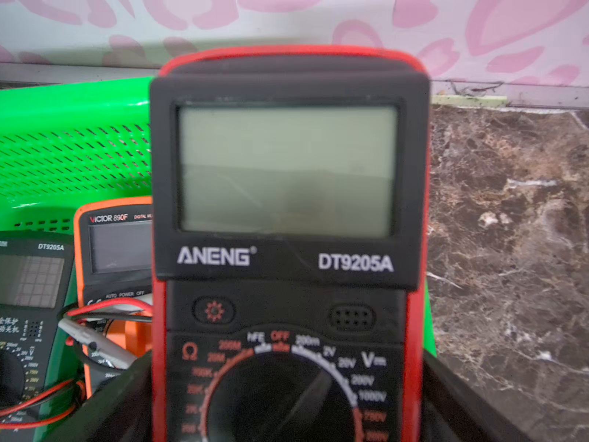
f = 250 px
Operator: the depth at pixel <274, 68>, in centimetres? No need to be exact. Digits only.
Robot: 7
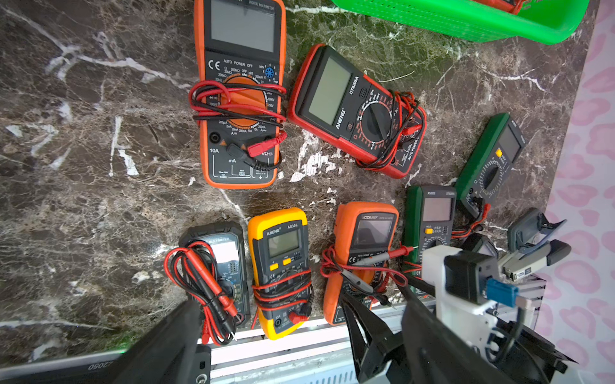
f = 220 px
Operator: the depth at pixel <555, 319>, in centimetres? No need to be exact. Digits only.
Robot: 56
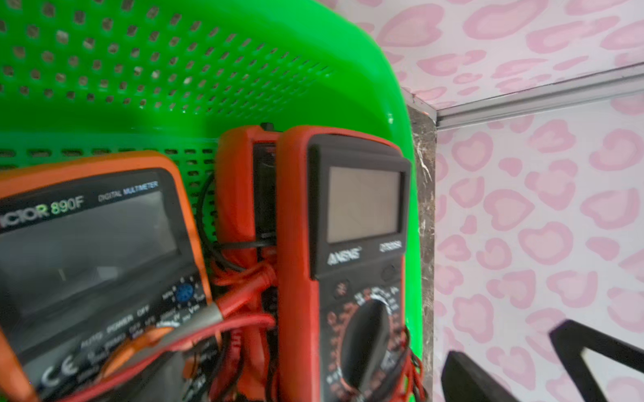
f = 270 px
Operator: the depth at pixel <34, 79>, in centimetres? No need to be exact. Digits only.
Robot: 9
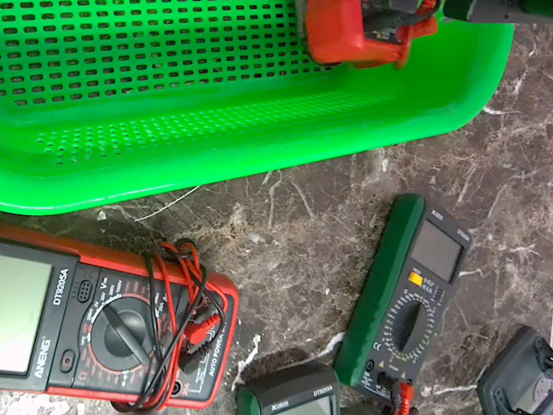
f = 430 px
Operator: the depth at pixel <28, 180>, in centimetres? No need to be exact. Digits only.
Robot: 15
